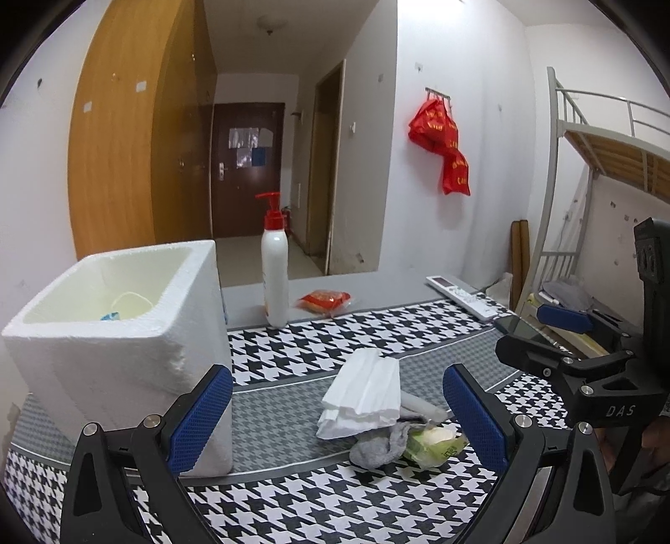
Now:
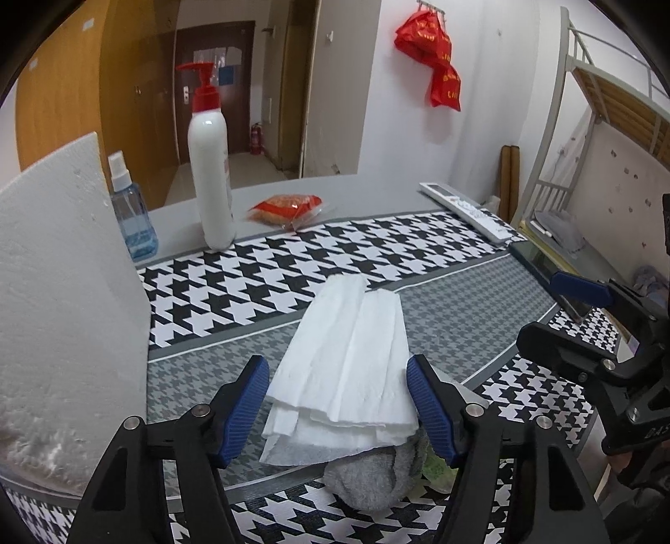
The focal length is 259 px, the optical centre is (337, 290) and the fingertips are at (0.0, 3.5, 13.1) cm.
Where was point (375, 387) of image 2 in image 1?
[380, 398]
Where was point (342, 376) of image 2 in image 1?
[362, 395]
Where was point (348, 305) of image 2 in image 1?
[367, 363]
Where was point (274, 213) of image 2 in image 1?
[317, 304]
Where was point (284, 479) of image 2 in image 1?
[324, 460]
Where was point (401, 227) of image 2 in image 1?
[408, 315]
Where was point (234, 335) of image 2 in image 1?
[293, 381]
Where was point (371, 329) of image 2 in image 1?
[380, 375]
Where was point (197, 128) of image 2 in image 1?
[269, 241]
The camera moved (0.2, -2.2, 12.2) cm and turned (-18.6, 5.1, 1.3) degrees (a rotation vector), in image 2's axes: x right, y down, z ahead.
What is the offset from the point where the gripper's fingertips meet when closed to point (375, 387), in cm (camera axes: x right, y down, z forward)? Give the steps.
In image 1: (380, 398)
Lens distortion: too large to triangulate
Estimated depth ≈ 11.2 cm
Right of the camera ≈ 1.8 cm
Down from the camera ≈ 4.4 cm
From the fingertips = (right, down, depth) - fingertips = (1.8, 4.4, 11.2) - (0.0, 3.5, 13.1) = (1.8, 0.9, -1.9) cm
If I closed now, would that point be between the fingertips? yes
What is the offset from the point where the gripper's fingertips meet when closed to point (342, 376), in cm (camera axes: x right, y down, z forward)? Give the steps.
In image 1: (362, 395)
Lens distortion: too large to triangulate
Estimated depth ≈ 12.0 cm
Right of the camera ≈ 0.2 cm
Down from the camera ≈ 4.2 cm
From the fingertips = (right, down, depth) - fingertips = (0.2, 4.2, 12.0) - (0.0, 3.5, 13.1) = (0.2, 0.7, -1.1) cm
If I closed now, would that point be between the fingertips? yes
